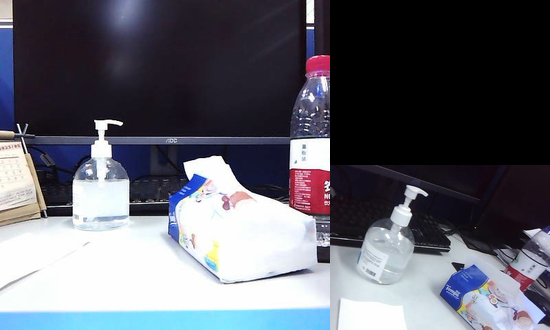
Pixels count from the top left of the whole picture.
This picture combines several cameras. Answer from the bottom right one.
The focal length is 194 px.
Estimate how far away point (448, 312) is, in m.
0.360
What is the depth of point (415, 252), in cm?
49.1
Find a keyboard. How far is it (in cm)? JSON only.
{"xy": [364, 216], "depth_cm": 43.0}
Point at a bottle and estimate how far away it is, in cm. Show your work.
Location: (385, 253)
Opposite edges: (376, 283), (407, 185)
Size in the image = sqrt((407 - 376)^2 + (283 - 185)^2) = 103 px
True size ≈ 16.4 cm
Depth = focal length * true size / size in the image = 194 * 16.4 / 103 = 30.9 cm
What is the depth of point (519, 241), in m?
0.759
